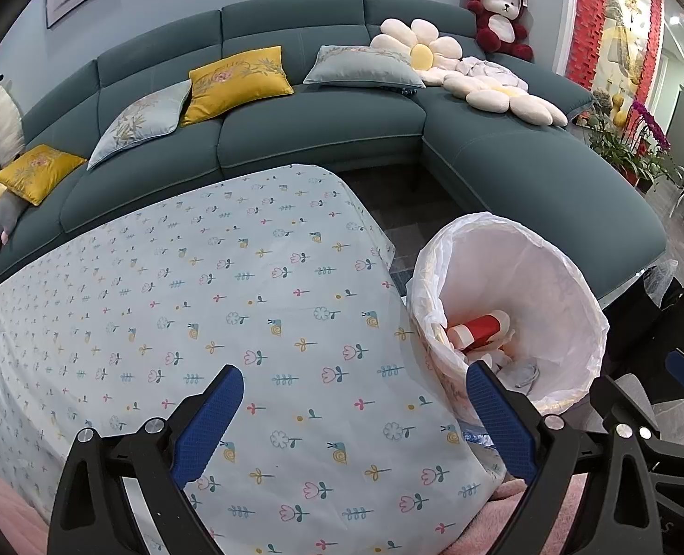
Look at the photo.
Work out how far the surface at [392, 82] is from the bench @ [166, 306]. 993 mm
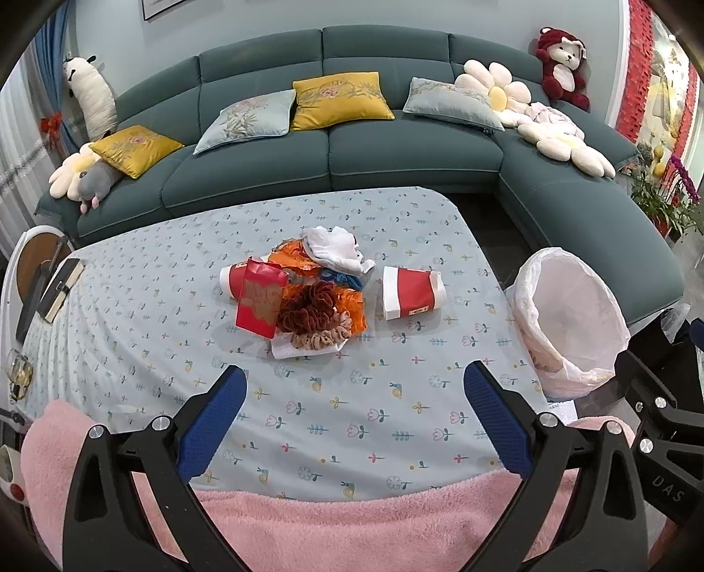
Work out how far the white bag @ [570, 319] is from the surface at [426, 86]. 1141 mm
